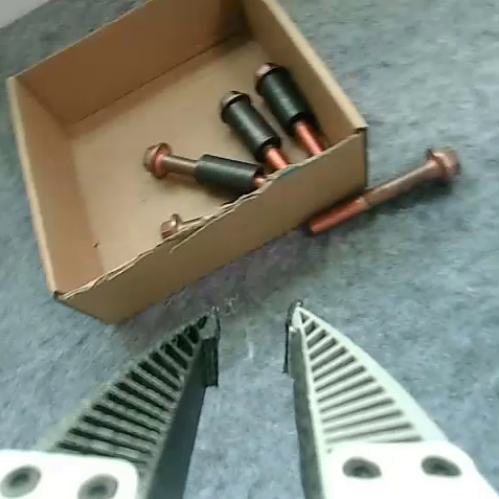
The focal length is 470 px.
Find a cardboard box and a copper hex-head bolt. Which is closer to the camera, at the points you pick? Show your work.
Cardboard box: at (143, 83), depth ≈ 31.3 cm
Copper hex-head bolt: at (440, 166), depth ≈ 21.9 cm
Comparison: 21.9 < 31.3
Closer: copper hex-head bolt
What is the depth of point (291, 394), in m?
0.211
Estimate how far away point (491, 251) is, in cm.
21.0
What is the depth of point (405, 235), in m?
0.225
